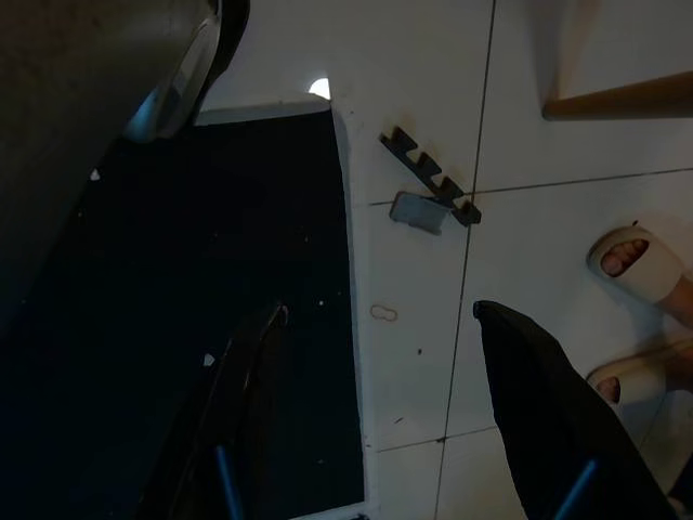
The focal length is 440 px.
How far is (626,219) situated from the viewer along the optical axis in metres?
0.760

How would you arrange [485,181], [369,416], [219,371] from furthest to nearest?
[369,416] → [485,181] → [219,371]

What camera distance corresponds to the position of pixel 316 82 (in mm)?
552

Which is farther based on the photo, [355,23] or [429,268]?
[429,268]

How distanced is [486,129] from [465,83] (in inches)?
2.95

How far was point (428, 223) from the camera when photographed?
0.677 meters

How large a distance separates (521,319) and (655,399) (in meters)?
1.238

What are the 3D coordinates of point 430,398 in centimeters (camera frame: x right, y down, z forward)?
(17.0, 29.5, 88.8)

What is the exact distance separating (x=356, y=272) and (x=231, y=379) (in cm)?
62.5

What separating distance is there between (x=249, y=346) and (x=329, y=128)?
1.732 feet

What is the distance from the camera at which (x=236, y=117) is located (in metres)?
0.555

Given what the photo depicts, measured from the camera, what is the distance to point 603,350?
924mm

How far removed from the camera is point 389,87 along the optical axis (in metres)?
0.570

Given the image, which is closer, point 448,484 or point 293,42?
point 293,42

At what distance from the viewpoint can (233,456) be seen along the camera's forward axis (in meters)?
0.068

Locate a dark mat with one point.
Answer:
[217, 324]

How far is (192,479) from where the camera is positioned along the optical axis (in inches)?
2.53

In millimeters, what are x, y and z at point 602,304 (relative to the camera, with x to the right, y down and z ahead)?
(501, 102, 855)
